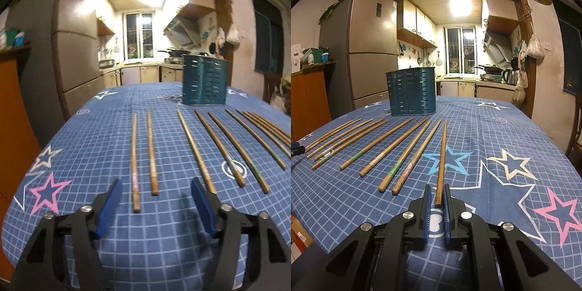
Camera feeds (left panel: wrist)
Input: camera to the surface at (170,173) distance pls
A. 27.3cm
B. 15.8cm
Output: B
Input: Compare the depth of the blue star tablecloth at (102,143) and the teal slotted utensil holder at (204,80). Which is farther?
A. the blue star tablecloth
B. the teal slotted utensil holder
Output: B
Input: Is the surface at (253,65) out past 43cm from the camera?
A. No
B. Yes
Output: B
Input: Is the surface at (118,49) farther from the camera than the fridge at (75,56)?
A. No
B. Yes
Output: B
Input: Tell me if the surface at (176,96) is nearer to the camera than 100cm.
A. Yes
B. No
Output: A
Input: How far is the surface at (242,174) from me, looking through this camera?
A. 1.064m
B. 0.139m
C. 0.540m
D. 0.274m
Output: B
